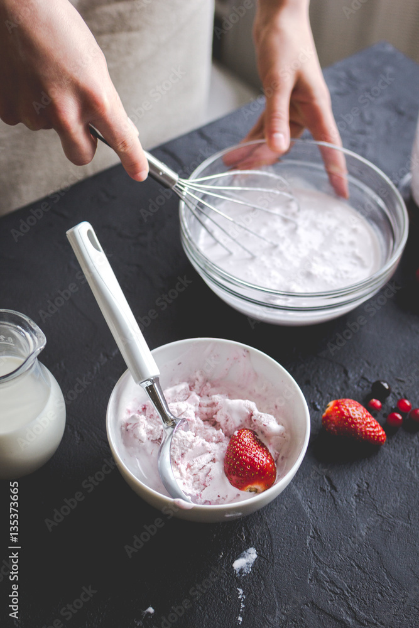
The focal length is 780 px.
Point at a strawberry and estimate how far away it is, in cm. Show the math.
Pixel: (249, 463)
Edge pixels: (237, 431), (261, 492)
Apparent size = √((261 − 237)² + (492 − 431)²) = 66 px
Actual size ≈ 4.1 cm
Distance = focal length × actual size / apparent size = 780 × 4.1 / 66 = 48.5 cm
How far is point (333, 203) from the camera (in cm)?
67.7
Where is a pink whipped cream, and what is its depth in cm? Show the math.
Pixel: (199, 438)
Edge pixels: (122, 437), (288, 439)
Apparent size = √((288 − 122)² + (439 − 437)²) = 166 px
Actual size ≈ 10.9 cm
Distance = focal length × actual size / apparent size = 780 × 10.9 / 166 = 51.2 cm
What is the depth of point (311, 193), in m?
0.69
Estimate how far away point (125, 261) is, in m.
0.65
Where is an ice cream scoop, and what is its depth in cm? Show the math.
Pixel: (127, 339)
Edge pixels: (81, 222), (189, 501)
Apparent size = √((189 − 81)² + (501 − 222)²) = 299 px
Actual size ≈ 19.0 cm
Distance = focal length × actual size / apparent size = 780 × 19.0 / 299 = 49.6 cm
